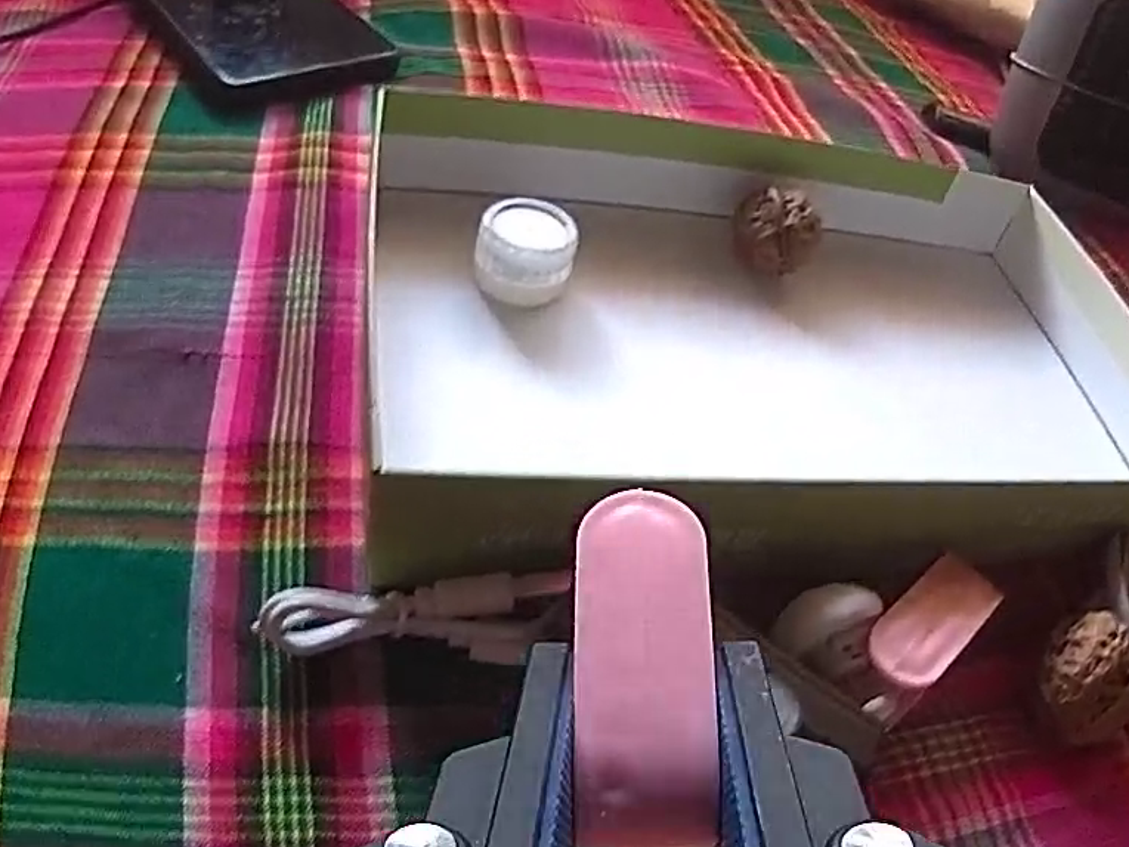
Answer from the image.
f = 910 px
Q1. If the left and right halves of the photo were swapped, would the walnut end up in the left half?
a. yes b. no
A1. a

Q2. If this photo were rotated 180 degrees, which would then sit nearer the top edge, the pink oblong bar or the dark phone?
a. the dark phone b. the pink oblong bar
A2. b

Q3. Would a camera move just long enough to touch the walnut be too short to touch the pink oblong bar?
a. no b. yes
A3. a

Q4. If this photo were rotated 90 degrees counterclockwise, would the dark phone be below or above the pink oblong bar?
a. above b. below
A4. b

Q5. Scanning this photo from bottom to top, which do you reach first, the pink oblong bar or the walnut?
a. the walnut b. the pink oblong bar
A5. b

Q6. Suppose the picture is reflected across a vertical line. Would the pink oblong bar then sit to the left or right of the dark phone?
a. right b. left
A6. b

